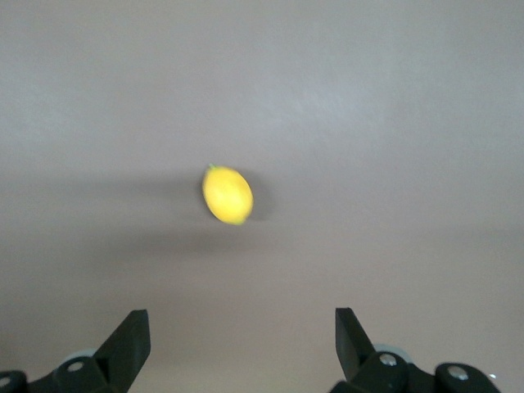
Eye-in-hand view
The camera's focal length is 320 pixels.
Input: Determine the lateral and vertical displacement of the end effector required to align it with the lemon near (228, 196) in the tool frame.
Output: 3.6 centimeters left; 3.1 centimeters up
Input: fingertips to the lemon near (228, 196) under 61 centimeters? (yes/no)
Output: yes
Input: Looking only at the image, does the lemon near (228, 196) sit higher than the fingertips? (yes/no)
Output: yes
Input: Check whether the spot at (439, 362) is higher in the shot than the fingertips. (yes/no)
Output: no
